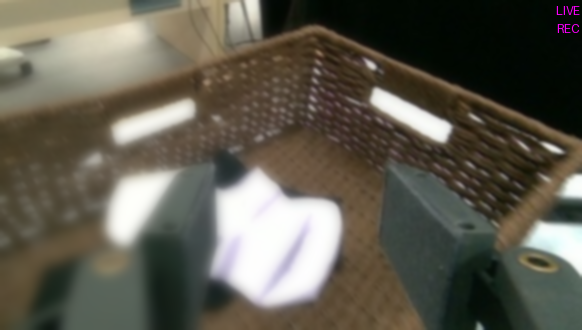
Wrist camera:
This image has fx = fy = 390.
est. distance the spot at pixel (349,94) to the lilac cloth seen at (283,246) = 18.4 centimetres.
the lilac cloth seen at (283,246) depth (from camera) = 29.0 centimetres.
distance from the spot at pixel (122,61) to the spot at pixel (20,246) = 176.3 centimetres.
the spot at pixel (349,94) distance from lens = 40.0 centimetres.
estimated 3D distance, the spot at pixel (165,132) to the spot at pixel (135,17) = 132.2 centimetres.
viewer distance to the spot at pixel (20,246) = 29.4 centimetres.
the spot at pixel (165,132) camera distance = 33.6 centimetres.
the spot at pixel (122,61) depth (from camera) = 184.8 centimetres.
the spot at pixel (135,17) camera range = 144.4 centimetres.
